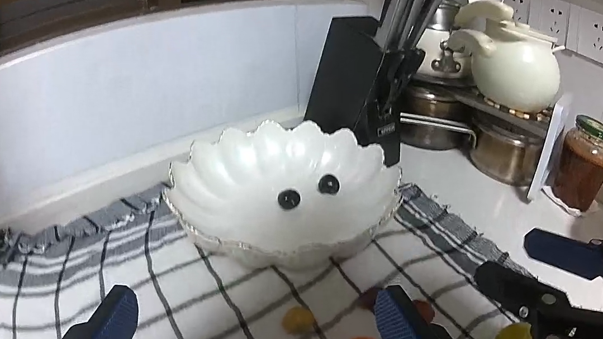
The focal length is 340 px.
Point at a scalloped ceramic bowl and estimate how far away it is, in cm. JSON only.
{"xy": [224, 193], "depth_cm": 48.0}
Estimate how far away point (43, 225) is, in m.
0.44
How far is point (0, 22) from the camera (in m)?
0.39
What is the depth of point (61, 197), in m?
0.44
